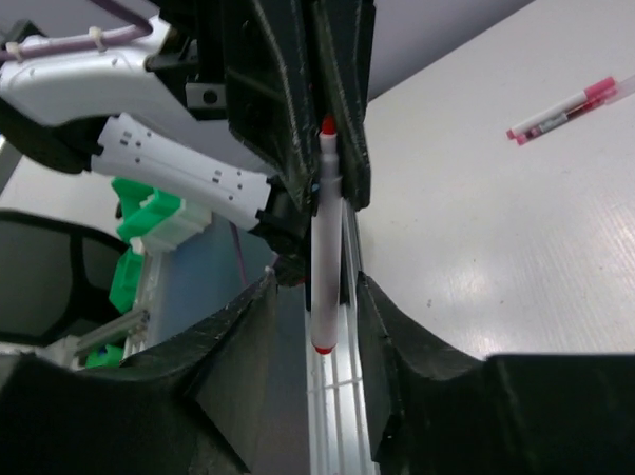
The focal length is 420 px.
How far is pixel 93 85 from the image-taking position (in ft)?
1.072

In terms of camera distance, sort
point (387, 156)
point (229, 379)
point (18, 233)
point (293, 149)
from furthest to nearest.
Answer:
point (18, 233)
point (387, 156)
point (293, 149)
point (229, 379)

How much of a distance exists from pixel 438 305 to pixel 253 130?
381mm

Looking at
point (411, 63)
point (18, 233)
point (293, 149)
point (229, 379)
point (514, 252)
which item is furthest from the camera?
point (18, 233)

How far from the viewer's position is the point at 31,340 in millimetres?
1246

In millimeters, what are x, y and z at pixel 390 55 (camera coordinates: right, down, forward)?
(124, -308, 689)

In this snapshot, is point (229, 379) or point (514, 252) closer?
point (229, 379)

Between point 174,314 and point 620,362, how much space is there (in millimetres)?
864

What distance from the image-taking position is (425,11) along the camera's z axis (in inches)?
24.62

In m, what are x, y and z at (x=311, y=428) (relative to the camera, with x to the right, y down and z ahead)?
(-0.007, 0.240, 0.523)

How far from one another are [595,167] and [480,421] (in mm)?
494

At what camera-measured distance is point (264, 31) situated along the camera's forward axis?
4.84 inches

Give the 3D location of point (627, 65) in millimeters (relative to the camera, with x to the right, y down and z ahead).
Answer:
(352, -195, 453)

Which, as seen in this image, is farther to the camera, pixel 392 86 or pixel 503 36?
pixel 392 86

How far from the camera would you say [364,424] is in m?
0.481

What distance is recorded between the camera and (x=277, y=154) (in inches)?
5.76

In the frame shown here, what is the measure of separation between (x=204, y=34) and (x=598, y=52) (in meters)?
0.513

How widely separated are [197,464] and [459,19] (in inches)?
28.58

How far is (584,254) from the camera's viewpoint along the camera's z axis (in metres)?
0.404

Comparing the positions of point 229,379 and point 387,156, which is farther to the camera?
point 387,156

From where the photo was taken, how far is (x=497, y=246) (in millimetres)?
466

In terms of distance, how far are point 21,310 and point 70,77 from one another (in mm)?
1210

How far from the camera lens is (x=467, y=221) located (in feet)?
1.650
